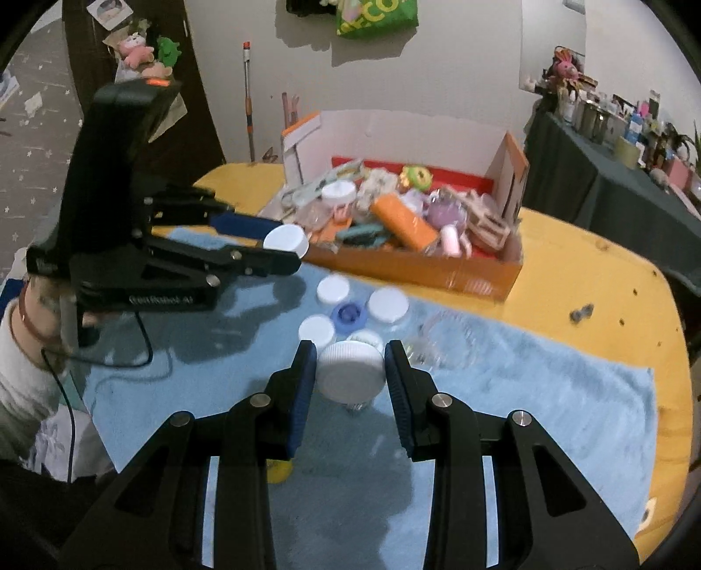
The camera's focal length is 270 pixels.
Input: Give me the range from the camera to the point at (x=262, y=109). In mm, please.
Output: 1246 millimeters
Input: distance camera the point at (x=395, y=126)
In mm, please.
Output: 336 millimeters
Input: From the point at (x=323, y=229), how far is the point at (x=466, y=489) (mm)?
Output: 262 millimeters
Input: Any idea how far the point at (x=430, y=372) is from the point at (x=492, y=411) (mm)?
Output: 61 millimeters
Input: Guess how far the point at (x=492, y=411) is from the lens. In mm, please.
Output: 169 millimeters
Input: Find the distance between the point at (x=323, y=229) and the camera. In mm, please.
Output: 278 millimeters
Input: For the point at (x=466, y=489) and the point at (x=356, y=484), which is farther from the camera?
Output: the point at (x=356, y=484)
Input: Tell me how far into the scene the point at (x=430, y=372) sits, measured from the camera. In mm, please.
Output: 198 millimeters
